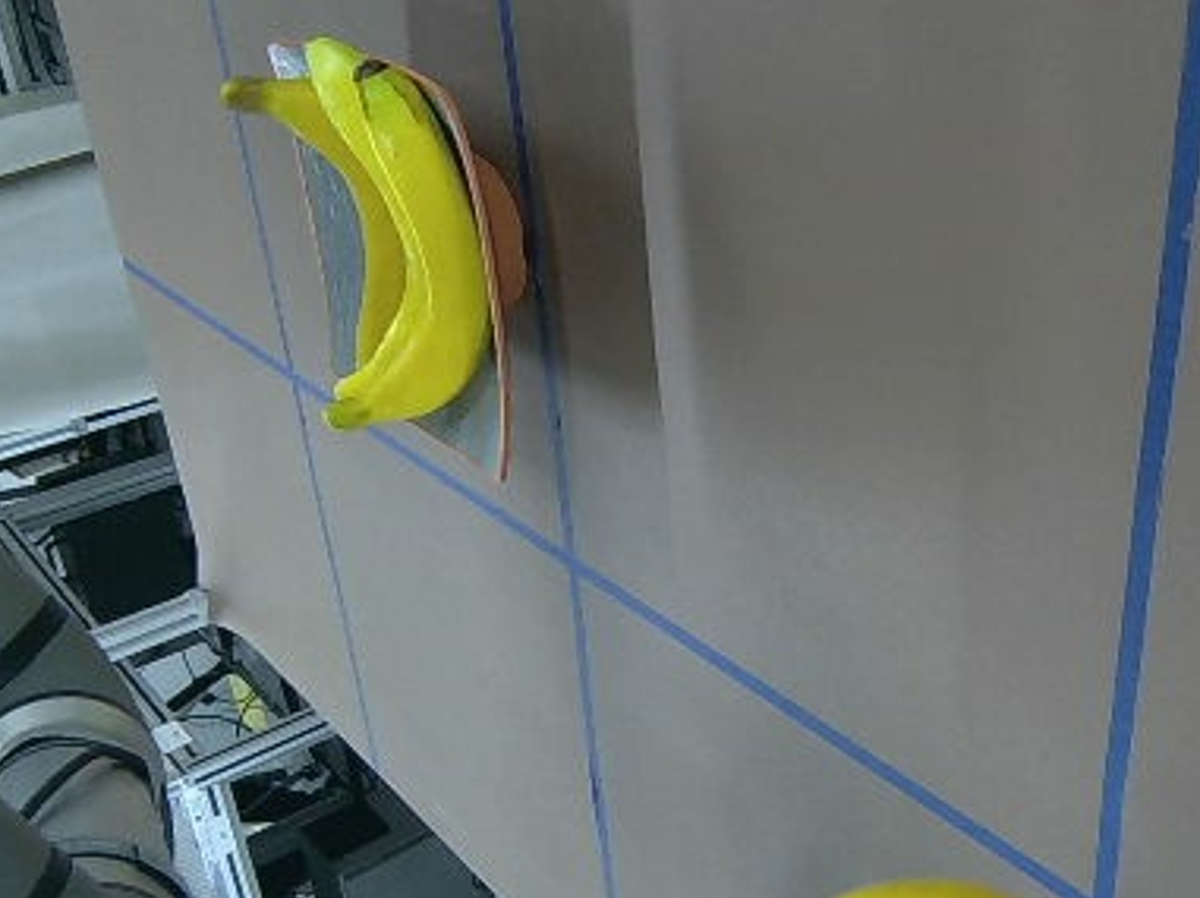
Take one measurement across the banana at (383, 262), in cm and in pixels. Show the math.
Real span: about 19.2 cm
Opposite edges: (313, 43), (430, 409)
Span in pixels = sqrt((430 - 313)^2 + (409 - 43)^2) = 384 px
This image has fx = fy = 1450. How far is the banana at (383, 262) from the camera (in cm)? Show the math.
Depth = focal length * real span / span in pixels = 1450 * 19.2 / 384 = 72.5 cm
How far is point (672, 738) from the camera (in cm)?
86.5
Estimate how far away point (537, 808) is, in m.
1.082
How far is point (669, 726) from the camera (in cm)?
86.2
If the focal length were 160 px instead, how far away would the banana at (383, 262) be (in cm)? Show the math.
Depth = focal length * real span / span in pixels = 160 * 19.2 / 384 = 8.0 cm
